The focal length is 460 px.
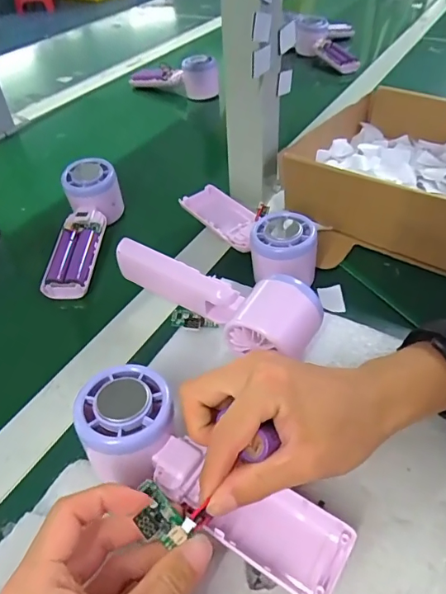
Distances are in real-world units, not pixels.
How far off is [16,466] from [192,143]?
19.32 inches

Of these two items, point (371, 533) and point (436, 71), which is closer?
point (371, 533)

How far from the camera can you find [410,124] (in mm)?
573

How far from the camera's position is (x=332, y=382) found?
0.842 feet

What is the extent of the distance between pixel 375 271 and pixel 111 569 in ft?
1.056

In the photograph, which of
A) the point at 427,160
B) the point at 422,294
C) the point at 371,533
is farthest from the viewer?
the point at 427,160

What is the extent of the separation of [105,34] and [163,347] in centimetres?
100.1

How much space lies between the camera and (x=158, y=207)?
68.3 centimetres

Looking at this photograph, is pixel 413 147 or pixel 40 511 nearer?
pixel 40 511

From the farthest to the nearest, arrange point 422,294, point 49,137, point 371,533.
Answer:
point 49,137
point 422,294
point 371,533

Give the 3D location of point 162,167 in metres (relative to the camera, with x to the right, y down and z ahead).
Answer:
(-0.087, -0.187, 0.660)

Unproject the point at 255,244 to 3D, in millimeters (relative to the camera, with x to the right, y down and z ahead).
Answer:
(27, -44, 385)

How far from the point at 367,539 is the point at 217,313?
17.5 cm

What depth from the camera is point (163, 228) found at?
0.696 meters

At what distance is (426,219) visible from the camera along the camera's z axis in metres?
0.393

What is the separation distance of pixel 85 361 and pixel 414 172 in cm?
39.8

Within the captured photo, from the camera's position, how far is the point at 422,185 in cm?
49.7

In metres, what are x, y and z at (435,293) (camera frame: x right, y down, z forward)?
(0.187, -0.003, 0.403)

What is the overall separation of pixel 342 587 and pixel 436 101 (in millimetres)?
503

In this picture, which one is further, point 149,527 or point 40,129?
point 40,129

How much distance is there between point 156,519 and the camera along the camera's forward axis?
8.97 inches

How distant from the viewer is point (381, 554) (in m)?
0.250

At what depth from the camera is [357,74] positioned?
0.813m
